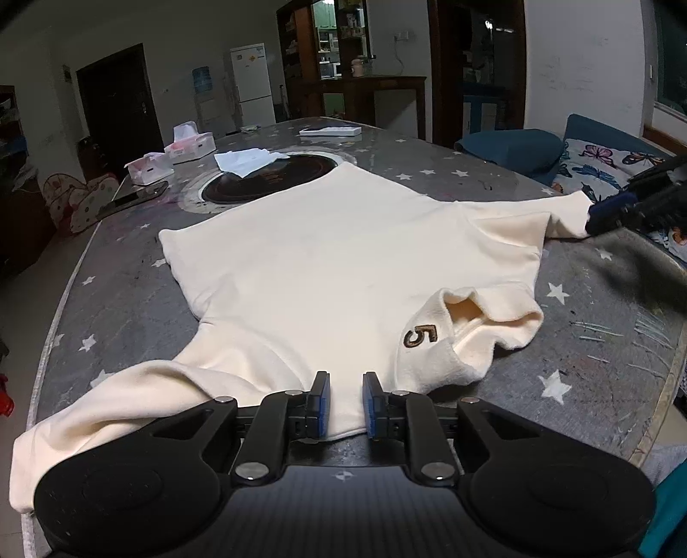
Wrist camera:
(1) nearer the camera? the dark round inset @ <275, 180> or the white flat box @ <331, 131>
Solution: The dark round inset is nearer the lens.
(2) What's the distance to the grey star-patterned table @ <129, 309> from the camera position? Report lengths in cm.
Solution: Close to 25.6 cm.
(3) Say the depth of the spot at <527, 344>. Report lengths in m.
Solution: Depth: 0.188 m.
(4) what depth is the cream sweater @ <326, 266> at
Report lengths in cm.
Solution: It's about 26.2 cm away.
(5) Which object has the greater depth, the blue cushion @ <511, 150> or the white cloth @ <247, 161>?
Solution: It's the blue cushion.
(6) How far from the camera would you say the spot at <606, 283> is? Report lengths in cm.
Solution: 22.5 cm.
